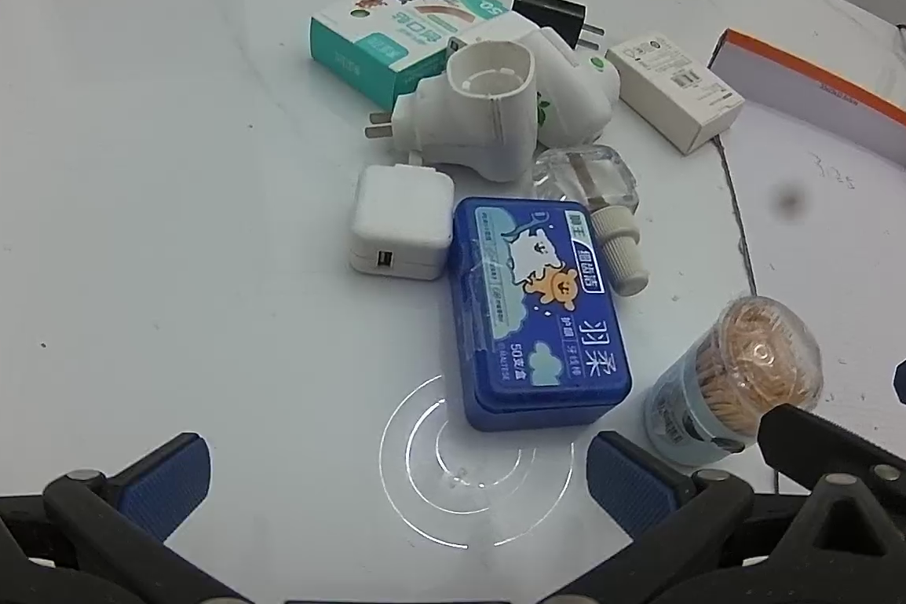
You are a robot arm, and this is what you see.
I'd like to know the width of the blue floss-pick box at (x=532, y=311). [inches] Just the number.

2.4

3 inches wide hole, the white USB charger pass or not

yep

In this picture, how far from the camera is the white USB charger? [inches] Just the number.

8.8

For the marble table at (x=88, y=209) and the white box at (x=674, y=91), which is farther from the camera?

white box

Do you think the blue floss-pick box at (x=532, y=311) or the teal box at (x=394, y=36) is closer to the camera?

blue floss-pick box

